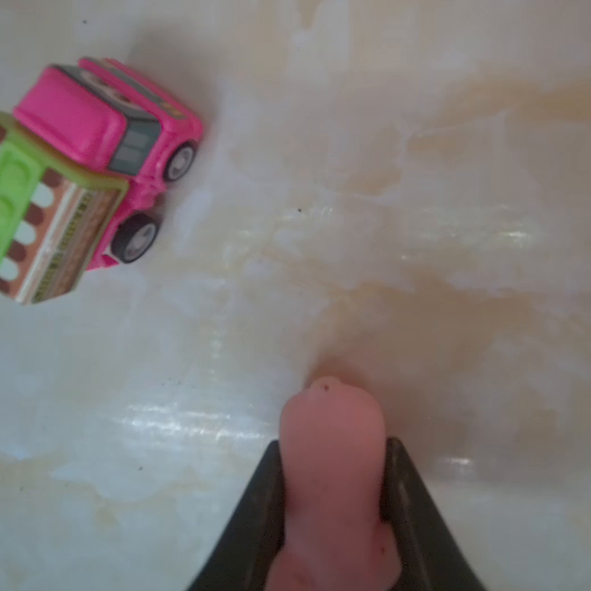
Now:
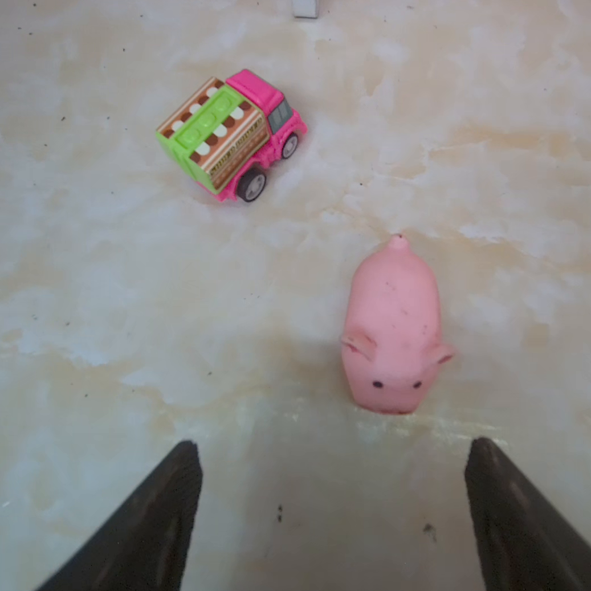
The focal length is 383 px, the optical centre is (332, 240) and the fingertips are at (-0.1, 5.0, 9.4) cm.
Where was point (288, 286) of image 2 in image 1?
[213, 367]
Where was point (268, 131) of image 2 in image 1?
[119, 183]
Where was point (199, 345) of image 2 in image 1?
[123, 438]
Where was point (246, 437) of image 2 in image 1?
[191, 530]
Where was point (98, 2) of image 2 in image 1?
out of view
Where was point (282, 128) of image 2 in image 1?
[151, 156]
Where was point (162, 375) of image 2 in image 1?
[92, 470]
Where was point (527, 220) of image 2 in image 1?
[557, 258]
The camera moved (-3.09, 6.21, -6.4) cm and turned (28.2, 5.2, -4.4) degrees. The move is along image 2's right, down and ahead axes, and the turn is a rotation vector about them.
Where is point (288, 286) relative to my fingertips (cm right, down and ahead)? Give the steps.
In image 1: (213, 367)
Lens distortion: small
Without the rotation = (213, 367) rotated by (-28.2, -5.2, 4.4) degrees = (96, 640)
Shift in y = 640 - 286 = 354 px
Pixels from centre = 640 - 240 = 400 px
Depth = (focal length * move down - pixels from centre * move ahead) / shift = (383 * 6.21 - 400 * (-6.4)) / 354 = (2378.43 - (-2560)) / 354 = 4938.43 / 354 = 14.0 cm
Right of the camera = (x - centre x) * depth / focal length = (288 - 332) * 14.0 / 383 = -1.6 cm
Down from the camera = (y - centre y) * depth / focal length = (286 - 240) * 14.0 / 383 = 1.7 cm
From the fingertips = (right, down, depth) - fingertips = (-1.6, 1.7, 14.0) - (-0.1, 5.0, 9.4) = (-1.5, -3.3, 4.6) cm
Between the fingers? no
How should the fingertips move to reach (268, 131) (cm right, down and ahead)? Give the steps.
In image 1: (119, 183)
Lens distortion: small
Without the rotation = (119, 183) rotated by (-28.2, -5.2, 4.4) degrees = (58, 360)
Shift in y = 360 - 131 = 229 px
Pixels from centre = 360 - 240 = 120 px
Depth = (focal length * move down - pixels from centre * move ahead) / shift = (383 * 6.21 - 120 * (-6.4)) / 229 = (2378.43 - (-768)) / 229 = 3146.43 / 229 = 13.7 cm
Right of the camera ~ -2.3 cm
Down from the camera ~ -3.7 cm
From the fingertips = (right, down, depth) - fingertips = (-2.3, -3.7, 13.7) - (-0.1, 5.0, 9.4) = (-2.2, -8.7, 4.3) cm
Between the fingers? no
